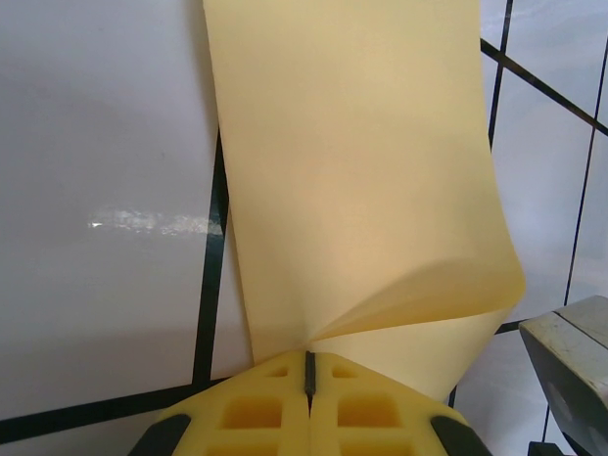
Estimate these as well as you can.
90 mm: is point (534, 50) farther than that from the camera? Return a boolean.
true
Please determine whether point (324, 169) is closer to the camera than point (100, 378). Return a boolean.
false
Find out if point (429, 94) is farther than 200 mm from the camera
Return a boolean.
false
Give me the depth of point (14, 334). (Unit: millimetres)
59 mm
